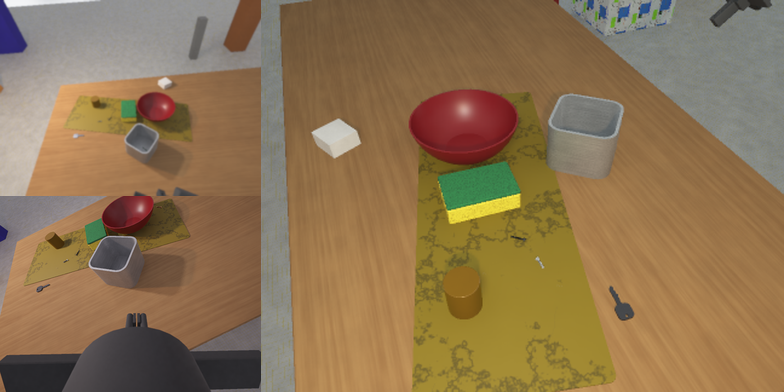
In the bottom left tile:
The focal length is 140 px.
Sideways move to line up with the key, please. Left 30.6 centimeters
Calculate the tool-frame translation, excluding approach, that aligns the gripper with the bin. Left 6.1 centimeters, then up 2.4 centimeters
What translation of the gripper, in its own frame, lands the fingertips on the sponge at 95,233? Left 13.5 centimeters, then up 10.6 centimeters, then forward 37.6 centimeters
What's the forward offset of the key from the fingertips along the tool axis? Roughly 32.3 centimeters
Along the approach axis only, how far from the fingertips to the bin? Roughly 31.1 centimeters
